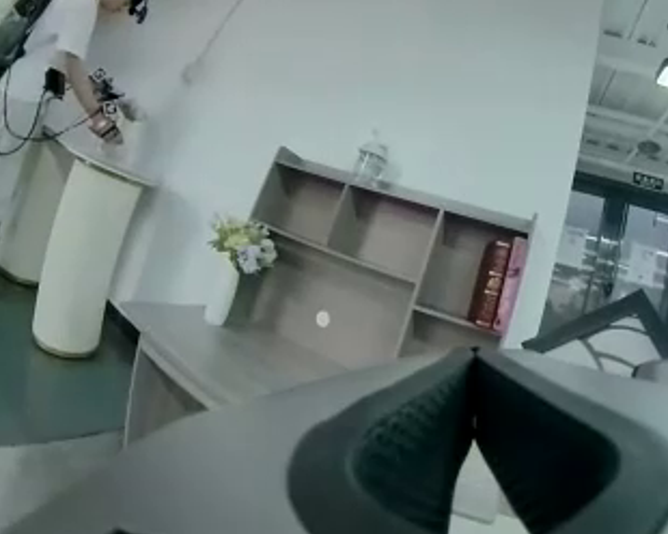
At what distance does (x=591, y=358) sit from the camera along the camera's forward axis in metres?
0.20

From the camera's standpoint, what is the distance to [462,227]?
936 millimetres

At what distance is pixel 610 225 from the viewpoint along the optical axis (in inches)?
101.24

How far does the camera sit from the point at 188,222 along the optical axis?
59.27 inches

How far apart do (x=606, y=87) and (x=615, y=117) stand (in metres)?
0.30

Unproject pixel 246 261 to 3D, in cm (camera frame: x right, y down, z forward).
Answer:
(-25.6, -1.2, 102.3)

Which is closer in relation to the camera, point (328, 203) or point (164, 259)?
point (328, 203)

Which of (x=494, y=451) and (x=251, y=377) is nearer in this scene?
(x=494, y=451)

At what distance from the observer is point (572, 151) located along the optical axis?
78.1 cm

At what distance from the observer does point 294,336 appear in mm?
1186

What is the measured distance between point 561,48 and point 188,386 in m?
1.56

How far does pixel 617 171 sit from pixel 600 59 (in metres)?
1.66

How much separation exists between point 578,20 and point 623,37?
3.429ft

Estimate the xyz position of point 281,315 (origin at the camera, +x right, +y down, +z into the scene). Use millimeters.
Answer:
(-183, 168, 1217)

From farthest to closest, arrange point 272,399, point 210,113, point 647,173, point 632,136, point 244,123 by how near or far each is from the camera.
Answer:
point 647,173, point 632,136, point 210,113, point 244,123, point 272,399

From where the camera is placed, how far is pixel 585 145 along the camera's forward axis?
2.31 meters

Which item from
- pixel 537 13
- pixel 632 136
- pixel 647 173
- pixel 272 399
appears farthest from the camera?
pixel 647 173

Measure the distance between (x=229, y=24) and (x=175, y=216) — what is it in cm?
113.4

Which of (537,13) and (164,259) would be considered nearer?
(537,13)

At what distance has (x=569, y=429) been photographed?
0.06m

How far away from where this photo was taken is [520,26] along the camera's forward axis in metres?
0.88

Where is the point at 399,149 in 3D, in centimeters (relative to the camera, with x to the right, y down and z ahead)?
(21.0, -40.1, 106.3)

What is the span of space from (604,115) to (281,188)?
2513 millimetres
